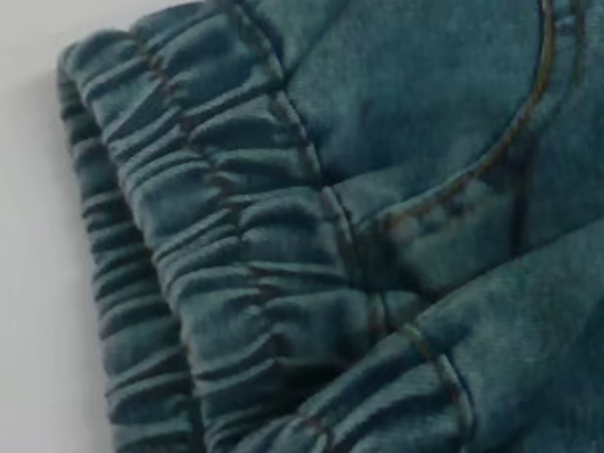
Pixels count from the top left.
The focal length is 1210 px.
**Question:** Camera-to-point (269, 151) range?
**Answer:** 272 mm or so.

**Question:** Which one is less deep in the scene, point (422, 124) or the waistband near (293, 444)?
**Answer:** The waistband near (293, 444), it seems.

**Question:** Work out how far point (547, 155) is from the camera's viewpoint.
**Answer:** It's 274 mm away.

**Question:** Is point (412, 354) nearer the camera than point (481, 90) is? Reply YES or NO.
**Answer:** YES

